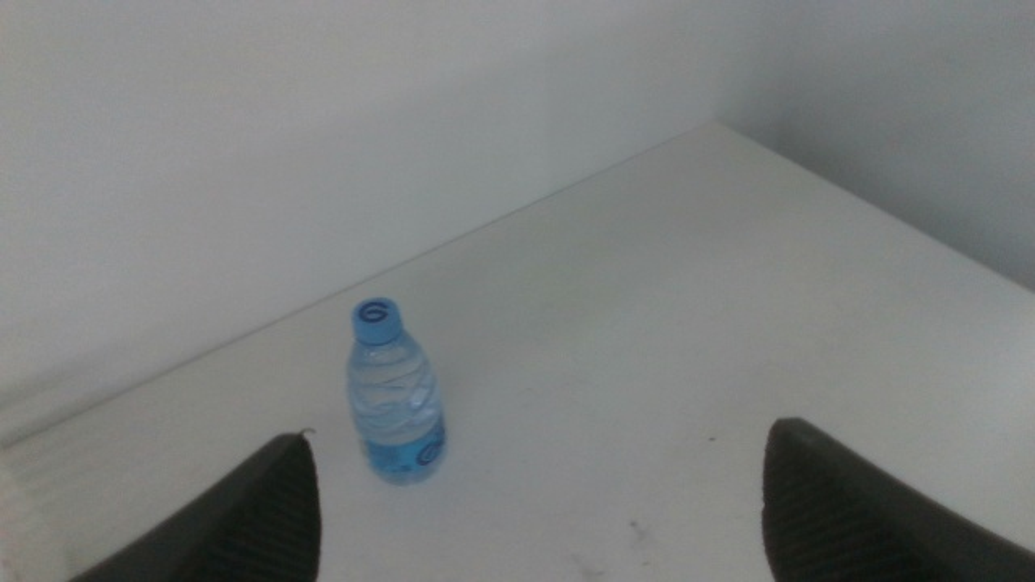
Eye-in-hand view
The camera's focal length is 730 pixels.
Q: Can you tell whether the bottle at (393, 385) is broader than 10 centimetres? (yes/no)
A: no
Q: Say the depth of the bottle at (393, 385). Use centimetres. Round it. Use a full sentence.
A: The range from the camera to the bottle at (393, 385) is 49 centimetres.
